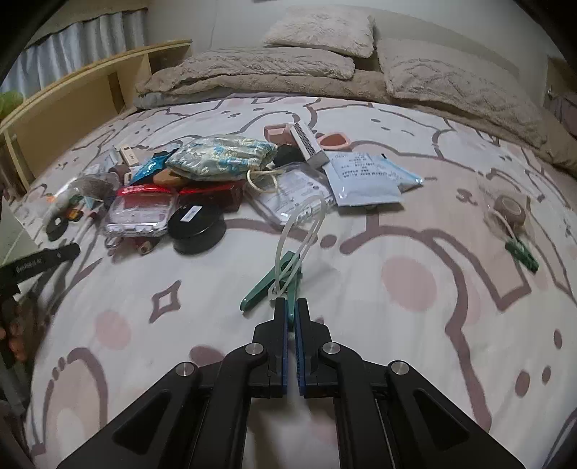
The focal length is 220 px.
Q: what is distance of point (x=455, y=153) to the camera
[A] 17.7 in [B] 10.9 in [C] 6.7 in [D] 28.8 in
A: B
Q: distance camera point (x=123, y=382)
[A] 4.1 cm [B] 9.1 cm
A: B
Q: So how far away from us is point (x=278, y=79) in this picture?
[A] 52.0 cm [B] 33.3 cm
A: A
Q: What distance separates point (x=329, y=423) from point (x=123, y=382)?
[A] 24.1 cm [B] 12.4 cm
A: B
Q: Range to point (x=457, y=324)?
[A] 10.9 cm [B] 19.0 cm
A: A
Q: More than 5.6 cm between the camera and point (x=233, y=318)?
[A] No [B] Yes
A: B
